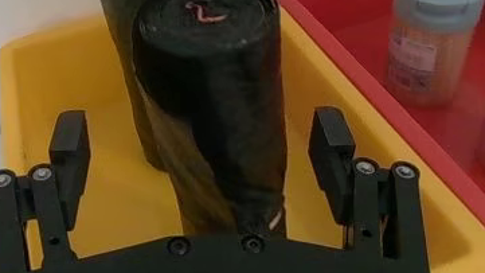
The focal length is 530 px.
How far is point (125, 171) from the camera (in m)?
0.352
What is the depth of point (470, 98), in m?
0.372
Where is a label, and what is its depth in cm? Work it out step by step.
Position in the image: (411, 57)
Edges: (390, 59), (435, 67)
Apparent size = √((435 - 390)² + (67 - 59)²) = 46 px
Real size ≈ 2.9 cm
Distance from the camera = focal length × real size / apparent size = 530 × 2.9 / 46 = 33.4 cm
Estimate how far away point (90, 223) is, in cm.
32.2
